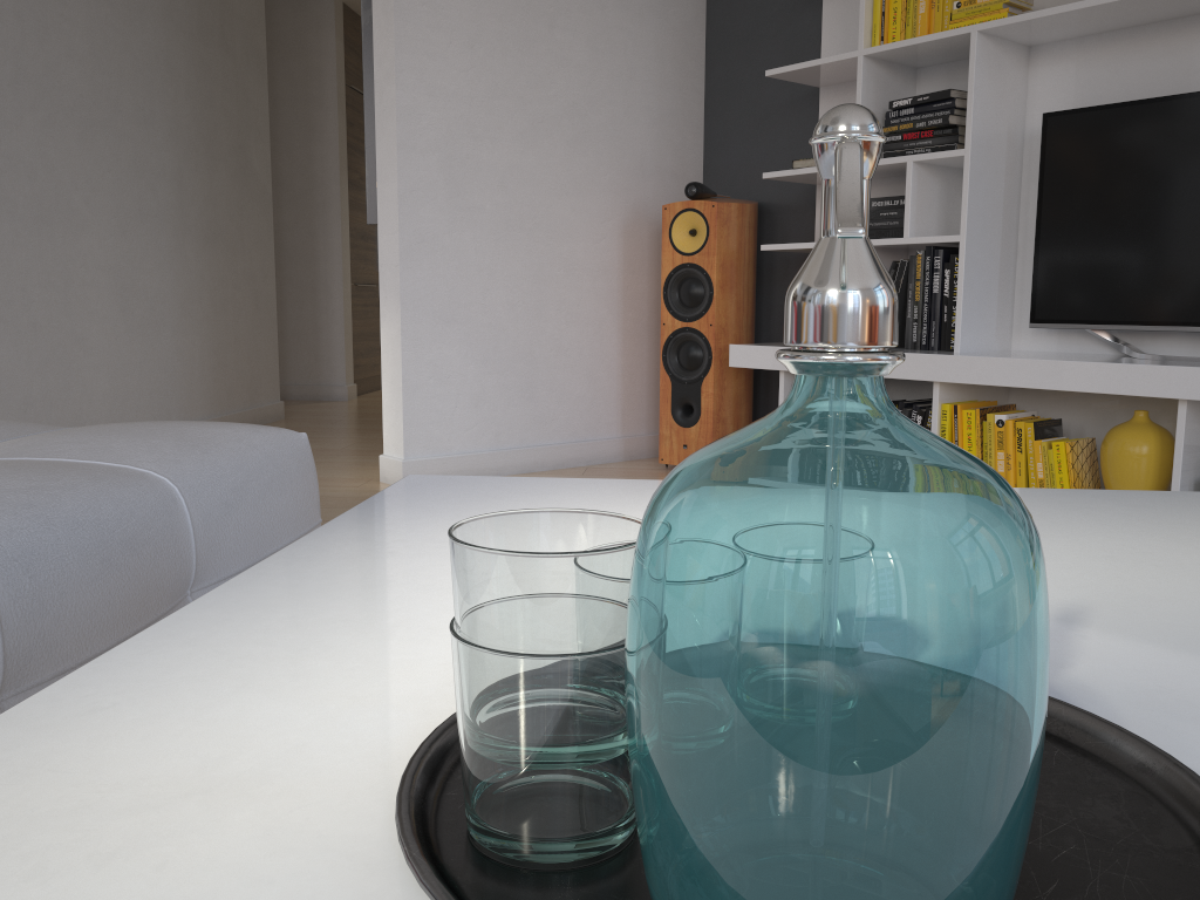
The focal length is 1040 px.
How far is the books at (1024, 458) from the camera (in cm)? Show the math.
Edge pixels: (1029, 418), (1020, 487)
Physical size ~ 20.2 cm
Apparent size = sqrt((1029 - 1020)**2 + (487 - 418)**2) = 70 px
Distance = focal length * physical size / apparent size = 1040 * 20.2 / 70 = 300.1 cm
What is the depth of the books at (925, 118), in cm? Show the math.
Edge pixels: (884, 122), (966, 115)
Physical size ~ 26.1 cm
Apparent size = sqrt((966 - 884)**2 + (122 - 115)**2) = 82 px
Distance = focal length * physical size / apparent size = 1040 * 26.1 / 82 = 331.0 cm
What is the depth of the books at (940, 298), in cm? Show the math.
Edge pixels: (942, 246), (934, 350)
Physical size ~ 33.6 cm
Apparent size = sqrt((942 - 934)**2 + (350 - 246)**2) = 104 px
Distance = focal length * physical size / apparent size = 1040 * 33.6 / 104 = 336.0 cm
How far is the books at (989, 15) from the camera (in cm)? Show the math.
Edge pixels: (949, 23), (1030, 8)
Physical size ~ 24.7 cm
Apparent size = sqrt((1030 - 949)**2 + (23 - 8)**2) = 82 px
Distance = focal length * physical size / apparent size = 1040 * 24.7 / 82 = 313.3 cm
